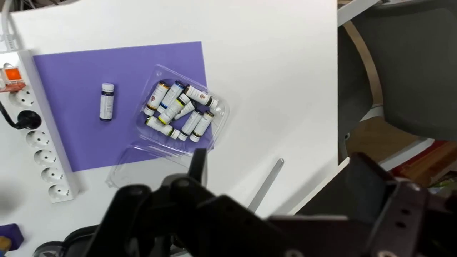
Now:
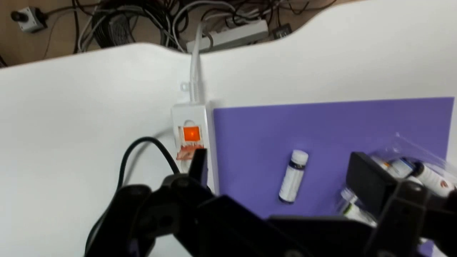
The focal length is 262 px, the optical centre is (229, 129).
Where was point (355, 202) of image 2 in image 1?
[152, 115]
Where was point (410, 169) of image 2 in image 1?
[182, 89]
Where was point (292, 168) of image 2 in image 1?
[103, 95]
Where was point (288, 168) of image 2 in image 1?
[101, 96]
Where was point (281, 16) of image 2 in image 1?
out of view
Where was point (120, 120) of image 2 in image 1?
out of view
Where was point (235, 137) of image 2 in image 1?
[57, 77]
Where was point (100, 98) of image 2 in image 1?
out of view
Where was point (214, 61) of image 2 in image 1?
[23, 18]
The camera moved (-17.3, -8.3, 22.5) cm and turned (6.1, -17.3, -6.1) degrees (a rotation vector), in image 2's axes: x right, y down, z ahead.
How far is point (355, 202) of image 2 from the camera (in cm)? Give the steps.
Match in image 1: (152, 115)
Lens distortion: small
Without the rotation = (152, 115) rotated by (-6.1, 17.3, 6.1) degrees = (234, 139)
Parallax in x = 234 − 355 = -121 px
Pixels from centre = 234 − 229 = 5 px
Depth = (focal length × move right − pixels from centre × move ahead) ÷ parallax = (262 × (-17.3) − 5 × 22.5) ÷ (-121) = (-4532.6 − 112.5) ÷ (-121) = -4645.1 ÷ (-121) = 38.4 cm
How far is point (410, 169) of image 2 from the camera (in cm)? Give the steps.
Match in image 1: (182, 89)
Lens distortion: small
Without the rotation = (182, 89) rotated by (-6.1, 17.3, 6.1) degrees = (265, 117)
Parallax in x = 265 − 410 = -145 px
Pixels from centre = 265 − 229 = 36 px
Depth = (focal length × move right − pixels from centre × move ahead) ÷ parallax = (262 × (-17.3) − 36 × 22.5) ÷ (-145) = (-4532.6 − 810) ÷ (-145) = -5342.6 ÷ (-145) = 36.8 cm
